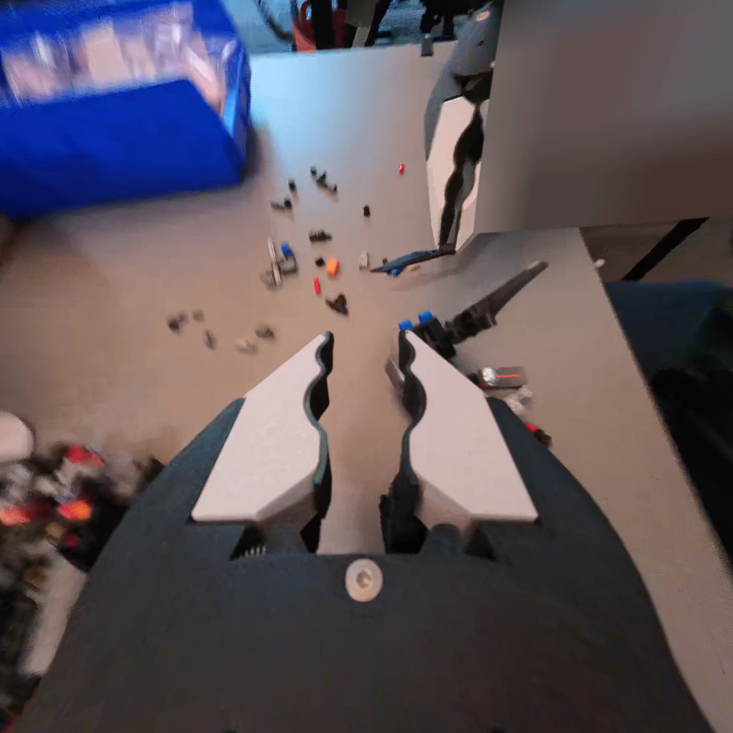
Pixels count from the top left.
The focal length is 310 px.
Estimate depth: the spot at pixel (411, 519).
18.9 cm.
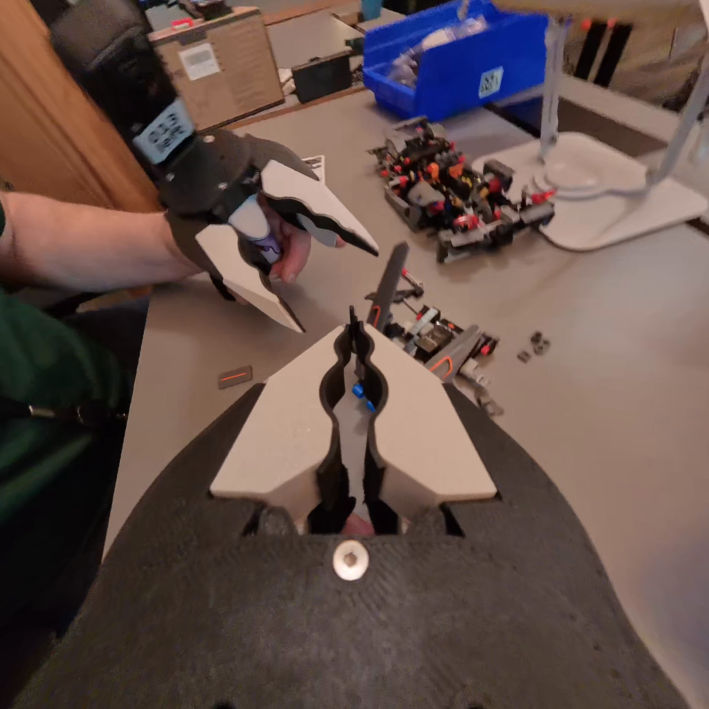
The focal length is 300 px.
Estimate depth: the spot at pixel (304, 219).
23.4 cm.
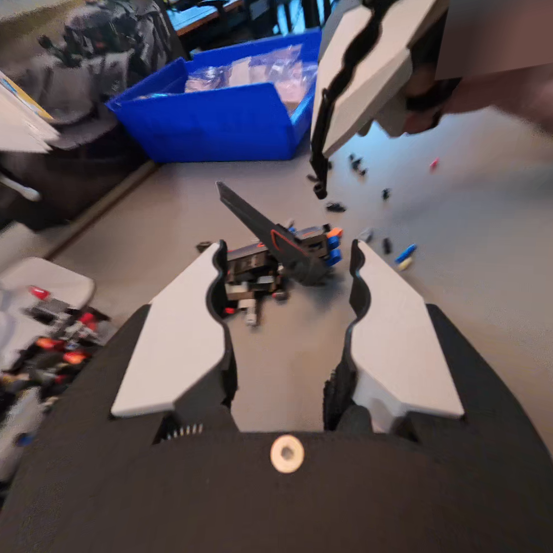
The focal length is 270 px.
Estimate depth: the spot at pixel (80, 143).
40.6 cm.
